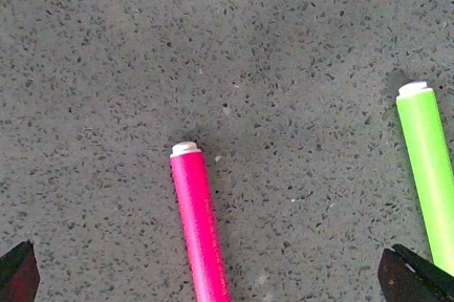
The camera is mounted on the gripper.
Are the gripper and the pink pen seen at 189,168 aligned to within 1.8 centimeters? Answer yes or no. no
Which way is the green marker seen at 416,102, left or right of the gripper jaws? right
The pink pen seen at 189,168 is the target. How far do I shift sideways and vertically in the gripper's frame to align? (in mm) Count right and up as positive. 2, -30
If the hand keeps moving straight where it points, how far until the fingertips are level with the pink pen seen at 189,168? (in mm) 92
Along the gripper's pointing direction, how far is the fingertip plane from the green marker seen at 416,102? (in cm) 9.2
